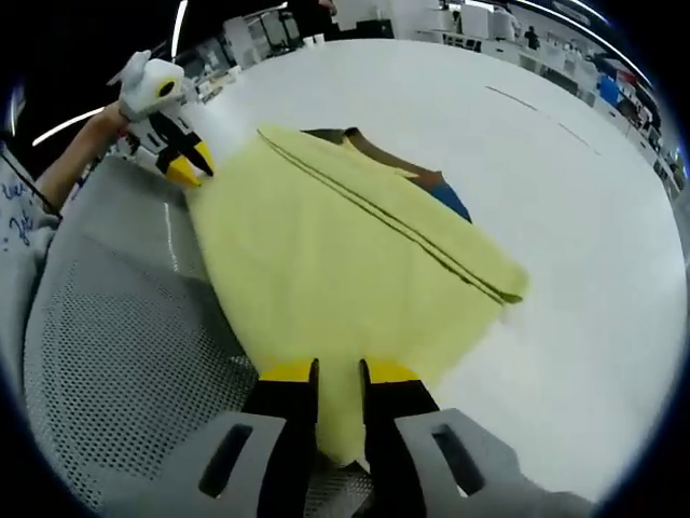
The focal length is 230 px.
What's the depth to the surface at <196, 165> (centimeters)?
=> 24
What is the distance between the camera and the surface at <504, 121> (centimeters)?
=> 23
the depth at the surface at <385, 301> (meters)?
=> 0.14
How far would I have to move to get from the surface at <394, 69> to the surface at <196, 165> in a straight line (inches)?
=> 19
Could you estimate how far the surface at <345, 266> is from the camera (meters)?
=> 0.16
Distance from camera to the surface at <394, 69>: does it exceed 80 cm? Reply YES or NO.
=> NO
